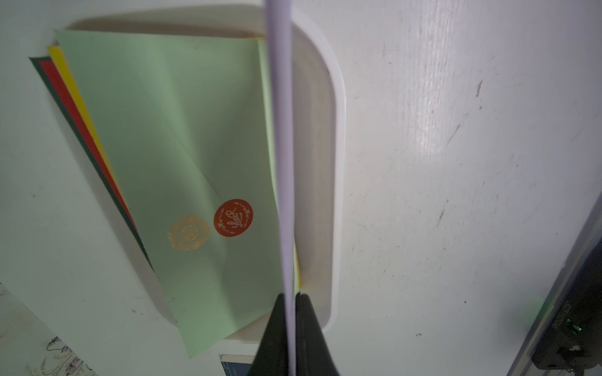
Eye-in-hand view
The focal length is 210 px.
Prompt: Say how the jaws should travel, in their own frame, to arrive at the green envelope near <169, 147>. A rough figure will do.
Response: 3in left, 2in up and 2in forward

